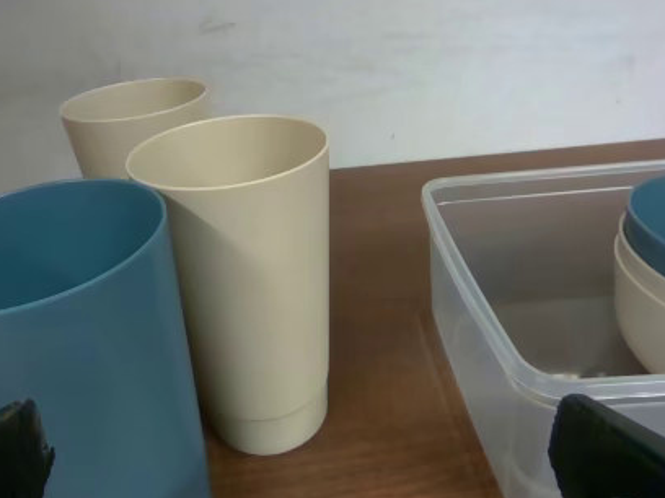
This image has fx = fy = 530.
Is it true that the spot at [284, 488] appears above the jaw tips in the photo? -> Nope
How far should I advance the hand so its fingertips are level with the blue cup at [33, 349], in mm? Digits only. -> 49
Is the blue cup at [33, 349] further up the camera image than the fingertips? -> Yep
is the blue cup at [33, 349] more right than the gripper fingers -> Nope
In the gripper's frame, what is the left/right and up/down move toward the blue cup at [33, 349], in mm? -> 76 to the left and 21 down
